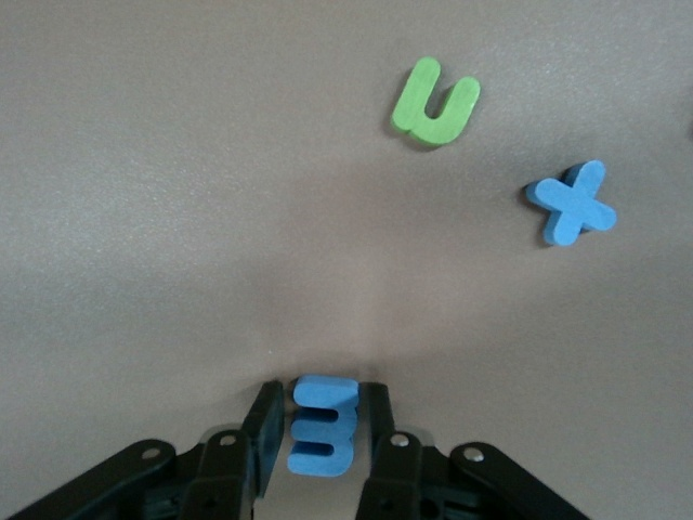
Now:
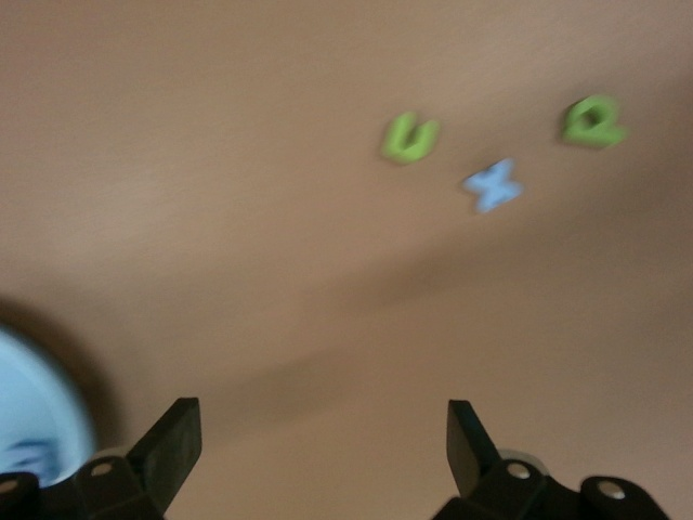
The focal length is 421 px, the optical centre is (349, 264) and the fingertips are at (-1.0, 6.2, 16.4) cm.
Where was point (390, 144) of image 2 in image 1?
[402, 109]
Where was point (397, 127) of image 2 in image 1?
[417, 79]
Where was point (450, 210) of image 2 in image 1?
[505, 235]
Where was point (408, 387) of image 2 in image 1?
out of view
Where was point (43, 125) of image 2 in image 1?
out of view
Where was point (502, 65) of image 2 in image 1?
out of view
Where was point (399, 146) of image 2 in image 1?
[417, 114]
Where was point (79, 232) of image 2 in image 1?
out of view
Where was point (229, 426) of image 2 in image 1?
out of view
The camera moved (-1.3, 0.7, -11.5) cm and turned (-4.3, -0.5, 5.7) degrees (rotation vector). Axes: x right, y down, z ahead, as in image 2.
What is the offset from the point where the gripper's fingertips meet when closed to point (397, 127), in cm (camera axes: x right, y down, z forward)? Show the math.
Match in image 1: (417, 79)
Lens distortion: small
With the camera's turn undone = (417, 79) rotated by (4.3, 0.5, -5.7) degrees = (402, 33)
Parallax in y = 33 − 127 = -94 px
Pixels from centre = 33 − 264 = -231 px
Depth = (focal length × move down − pixels from centre × move ahead) ÷ parallax = (421 × 0.7 − (-231) × (-11.5)) ÷ (-94) = (294.7 − 2656.5) ÷ (-94) = -2361.8 ÷ (-94) = 25.1 cm
Right of the camera = (x − centre x) × depth ÷ focal length = (397 − 349) × 25.1 ÷ 421 = 2.9 cm
Down from the camera = (y − centre y) × depth ÷ focal length = (127 − 264) × 25.1 ÷ 421 = -8.2 cm
Offset = (right, down, depth) − fingertips = (2.9, -8.2, 25.1) − (-1.0, 6.2, 16.4) = (3.9, -14.4, 8.7) cm
Between the fingers? no
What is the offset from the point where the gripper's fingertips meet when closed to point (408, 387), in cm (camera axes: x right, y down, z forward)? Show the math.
Match in image 1: out of view, so can't triangulate
Depth by eye ≈ 28.7 cm
Right of the camera = (x − centre x) × depth ÷ focal length = (408 − 349) × 28.7 ÷ 421 = 4.0 cm
Down from the camera = (y − centre y) × depth ÷ focal length = (387 − 264) × 28.7 ÷ 421 = 8.4 cm
Offset = (right, down, depth) − fingertips = (4.0, 8.4, 28.7) − (-1.0, 6.2, 16.4) = (5.0, 2.2, 12.3) cm
Between the fingers? no
